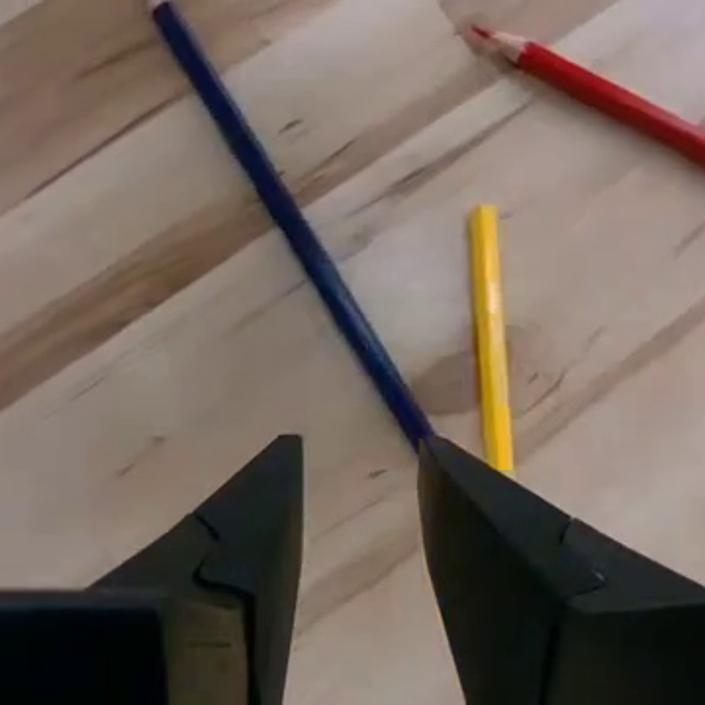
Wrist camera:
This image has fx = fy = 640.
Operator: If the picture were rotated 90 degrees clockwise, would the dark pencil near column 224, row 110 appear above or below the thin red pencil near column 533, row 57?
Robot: above
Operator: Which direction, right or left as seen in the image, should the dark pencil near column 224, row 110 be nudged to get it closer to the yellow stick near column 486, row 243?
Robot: right
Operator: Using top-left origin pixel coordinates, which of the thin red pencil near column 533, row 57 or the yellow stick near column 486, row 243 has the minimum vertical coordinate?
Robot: the thin red pencil
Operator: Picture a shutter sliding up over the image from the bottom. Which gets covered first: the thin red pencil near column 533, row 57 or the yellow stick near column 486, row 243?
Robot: the yellow stick
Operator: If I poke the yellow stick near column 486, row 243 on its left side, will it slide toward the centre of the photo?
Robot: no
